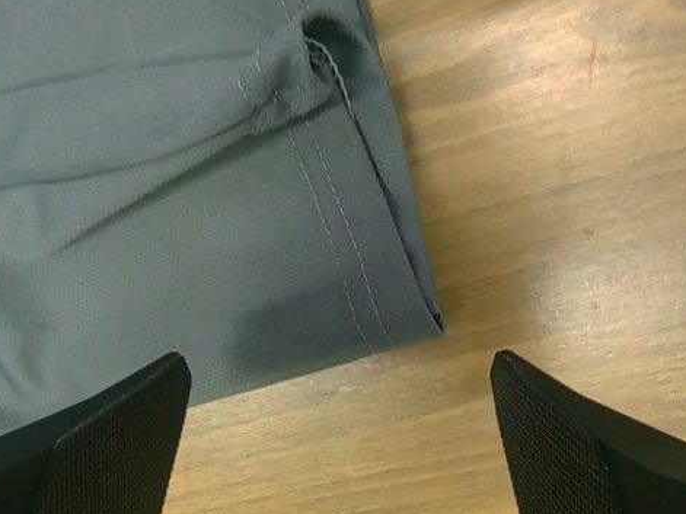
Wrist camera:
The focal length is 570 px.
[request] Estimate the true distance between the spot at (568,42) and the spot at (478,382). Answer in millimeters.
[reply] 99 mm.
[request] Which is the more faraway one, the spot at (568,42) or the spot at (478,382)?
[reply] The spot at (478,382).
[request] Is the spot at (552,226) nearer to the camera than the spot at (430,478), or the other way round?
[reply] The spot at (552,226).
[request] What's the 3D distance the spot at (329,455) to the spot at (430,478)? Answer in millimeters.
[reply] 34 mm.
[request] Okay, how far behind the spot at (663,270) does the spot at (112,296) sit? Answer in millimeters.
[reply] 29 mm.
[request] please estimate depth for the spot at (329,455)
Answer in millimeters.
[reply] 189 mm.
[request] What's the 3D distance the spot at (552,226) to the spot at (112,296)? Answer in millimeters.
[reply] 138 mm.
